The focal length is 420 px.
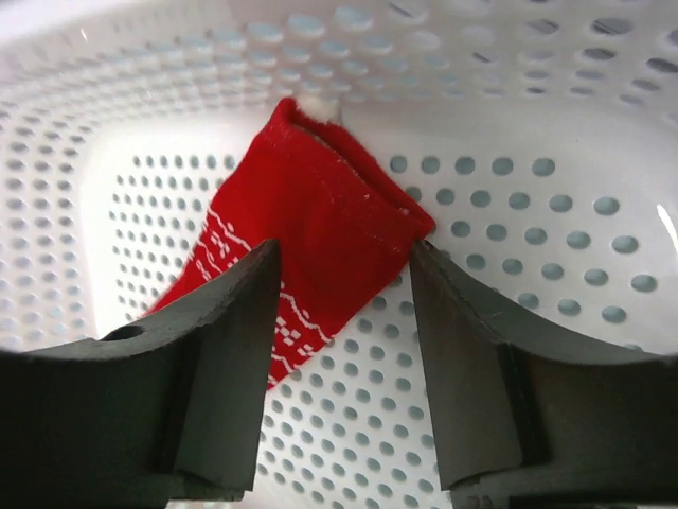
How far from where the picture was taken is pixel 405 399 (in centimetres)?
17.1

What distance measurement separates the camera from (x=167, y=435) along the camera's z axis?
66 millimetres

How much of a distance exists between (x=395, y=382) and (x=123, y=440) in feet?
0.428

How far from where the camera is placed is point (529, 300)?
0.139 metres

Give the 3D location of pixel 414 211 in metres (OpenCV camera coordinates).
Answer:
(0.024, -0.019, 0.149)

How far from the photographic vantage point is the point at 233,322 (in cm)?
9.2

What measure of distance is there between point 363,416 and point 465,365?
0.360ft

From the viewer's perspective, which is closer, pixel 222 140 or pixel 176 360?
pixel 176 360

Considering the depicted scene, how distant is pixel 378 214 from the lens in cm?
15.1

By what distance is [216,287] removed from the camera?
104mm

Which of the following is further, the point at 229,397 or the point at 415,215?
the point at 415,215

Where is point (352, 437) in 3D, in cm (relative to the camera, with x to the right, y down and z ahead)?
(0.2, 7.6, 18.6)

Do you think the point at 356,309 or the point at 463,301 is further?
the point at 356,309

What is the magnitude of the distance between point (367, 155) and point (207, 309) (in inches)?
3.49

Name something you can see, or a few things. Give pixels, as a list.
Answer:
- red sock (307, 244)

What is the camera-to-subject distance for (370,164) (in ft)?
0.497

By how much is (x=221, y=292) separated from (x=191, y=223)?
110 mm

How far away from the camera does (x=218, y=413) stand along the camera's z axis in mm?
86
